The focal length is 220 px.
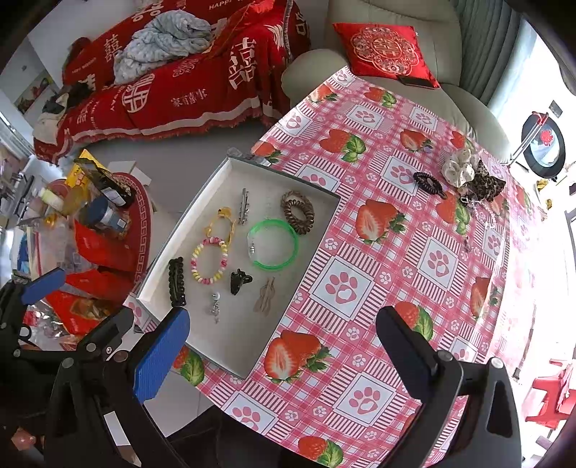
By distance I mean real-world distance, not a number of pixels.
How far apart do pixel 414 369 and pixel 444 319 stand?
0.301 metres

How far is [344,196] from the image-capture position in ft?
1.161

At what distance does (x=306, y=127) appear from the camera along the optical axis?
41.8 centimetres

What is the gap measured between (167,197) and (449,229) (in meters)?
1.195

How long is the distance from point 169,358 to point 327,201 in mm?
306

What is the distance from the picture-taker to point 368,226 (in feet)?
1.091

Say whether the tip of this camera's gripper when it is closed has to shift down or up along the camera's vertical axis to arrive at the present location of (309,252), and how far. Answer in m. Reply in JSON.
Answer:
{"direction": "up", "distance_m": 0.027}

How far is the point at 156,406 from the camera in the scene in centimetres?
72.6

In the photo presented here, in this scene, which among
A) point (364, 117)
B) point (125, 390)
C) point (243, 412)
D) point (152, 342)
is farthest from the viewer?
point (364, 117)

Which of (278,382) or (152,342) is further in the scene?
(278,382)

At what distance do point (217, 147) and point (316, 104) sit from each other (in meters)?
0.830

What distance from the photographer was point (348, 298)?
0.978ft

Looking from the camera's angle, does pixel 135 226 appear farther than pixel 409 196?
Yes

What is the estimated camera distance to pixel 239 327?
11.59 inches

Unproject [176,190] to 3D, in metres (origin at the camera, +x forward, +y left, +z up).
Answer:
(1.058, 0.562, 0.296)

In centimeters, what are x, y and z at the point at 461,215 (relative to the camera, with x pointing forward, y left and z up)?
(32.2, -34.8, 5.8)

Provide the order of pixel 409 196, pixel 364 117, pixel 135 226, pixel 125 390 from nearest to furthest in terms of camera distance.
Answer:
pixel 125 390 < pixel 409 196 < pixel 364 117 < pixel 135 226

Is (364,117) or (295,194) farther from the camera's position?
(364,117)

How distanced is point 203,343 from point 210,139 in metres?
1.181

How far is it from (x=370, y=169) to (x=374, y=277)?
0.198 metres

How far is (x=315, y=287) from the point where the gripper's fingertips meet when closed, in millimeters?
187

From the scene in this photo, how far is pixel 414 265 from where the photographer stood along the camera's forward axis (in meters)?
0.304

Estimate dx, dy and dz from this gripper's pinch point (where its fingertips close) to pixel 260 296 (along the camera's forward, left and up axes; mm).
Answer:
(177, 32, -35)

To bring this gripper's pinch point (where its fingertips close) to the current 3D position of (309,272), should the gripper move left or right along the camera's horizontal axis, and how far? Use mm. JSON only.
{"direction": "right", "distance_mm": 38}

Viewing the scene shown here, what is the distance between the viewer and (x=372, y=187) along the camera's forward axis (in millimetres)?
355

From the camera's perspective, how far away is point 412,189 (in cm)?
34.7

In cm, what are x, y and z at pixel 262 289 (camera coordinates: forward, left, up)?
(30.9, 2.7, -6.2)
